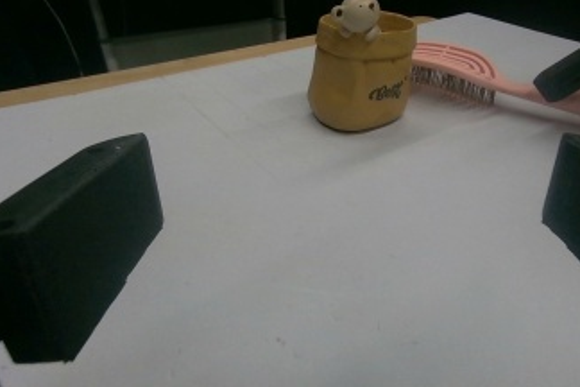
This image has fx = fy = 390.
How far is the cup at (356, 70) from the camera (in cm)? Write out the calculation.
Actual size ~ 7.7 cm
Edges: (314, 66), (410, 77)
Size in pixels = sqrt((410 - 314)**2 + (77 - 66)**2) = 97 px
Depth = focal length * actual size / size in pixels = 390 * 7.7 / 97 = 31.0 cm
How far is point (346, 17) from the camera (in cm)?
25.6
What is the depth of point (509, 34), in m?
0.575
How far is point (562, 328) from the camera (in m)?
0.173
